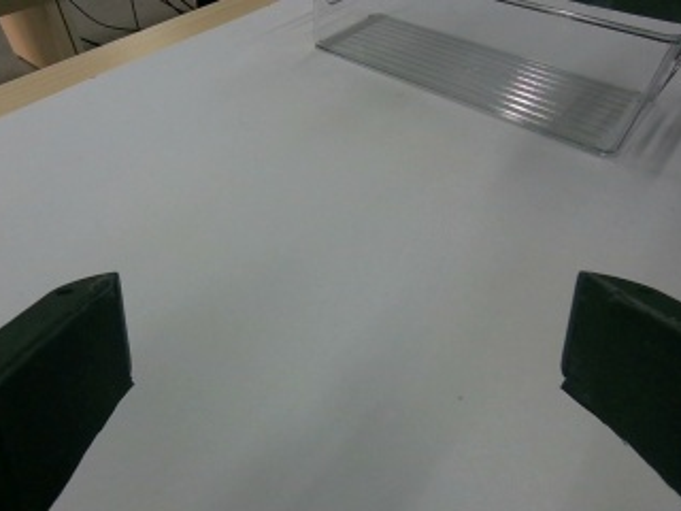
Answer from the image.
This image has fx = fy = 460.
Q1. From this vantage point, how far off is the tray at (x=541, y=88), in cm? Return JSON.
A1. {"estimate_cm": 35.6}

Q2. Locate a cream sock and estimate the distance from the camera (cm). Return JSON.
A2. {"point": null, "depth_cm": null}

